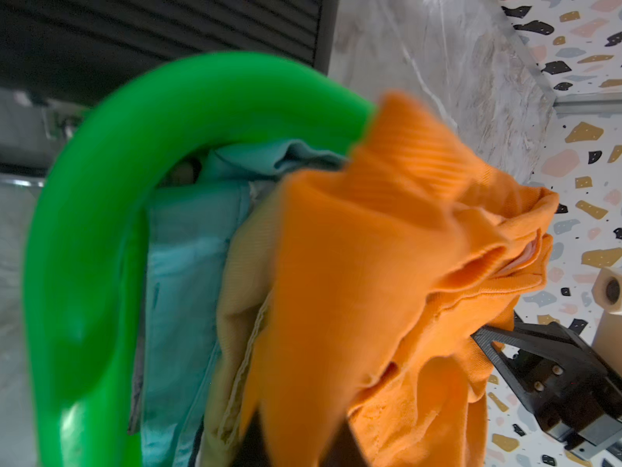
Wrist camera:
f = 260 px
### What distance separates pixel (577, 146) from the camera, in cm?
59.3

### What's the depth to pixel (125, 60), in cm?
7.9

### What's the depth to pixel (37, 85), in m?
0.070

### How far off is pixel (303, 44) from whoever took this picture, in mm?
111

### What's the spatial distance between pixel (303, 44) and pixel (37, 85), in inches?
3.6

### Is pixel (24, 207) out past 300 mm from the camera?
No

